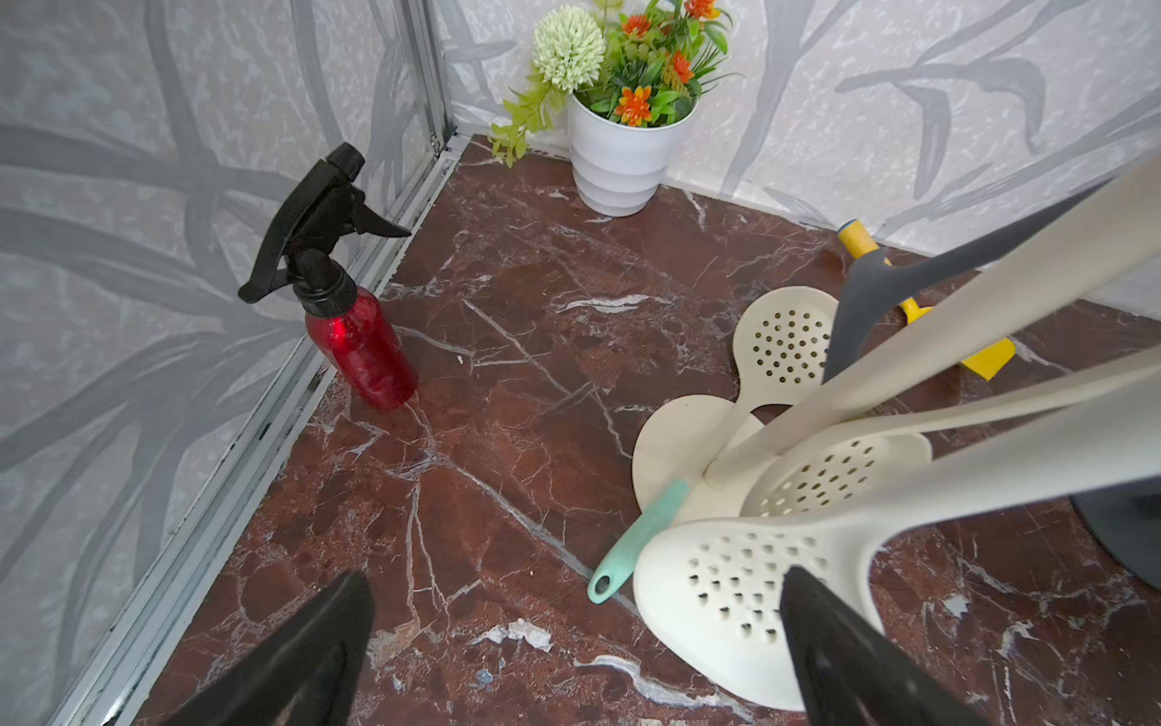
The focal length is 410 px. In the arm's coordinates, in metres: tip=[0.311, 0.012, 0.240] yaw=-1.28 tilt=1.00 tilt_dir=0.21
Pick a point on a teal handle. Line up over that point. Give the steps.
Teal handle: at (618, 563)
Where the gripper would land: (540, 605)
Error right in the picture ≈ 0.056 m
Error up in the picture ≈ 0.025 m
Picture right, in the arm's axes = (cos(yaw), sin(yaw)) = (cos(-1.28), sin(-1.28)) = (0.287, -0.958)
Picture up, in the arm's axes = (-sin(yaw), cos(yaw)) = (0.958, 0.287)
Move = error right × picture right + error up × picture up = 0.056 × (0.287, -0.958) + 0.025 × (0.958, 0.287) = (0.040, -0.046) m
Goal = tip + move = (0.311, 0.012) + (0.040, -0.046) = (0.351, -0.034) m
Length of the move = √(0.040² + (-0.046)²) = 0.061 m
Already lined up (within 0.02 m)? 0.061 ≥ 0.02, so no
